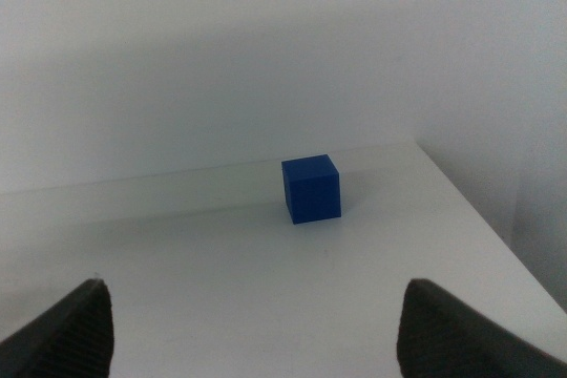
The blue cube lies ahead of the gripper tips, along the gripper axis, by 34.8 centimeters.
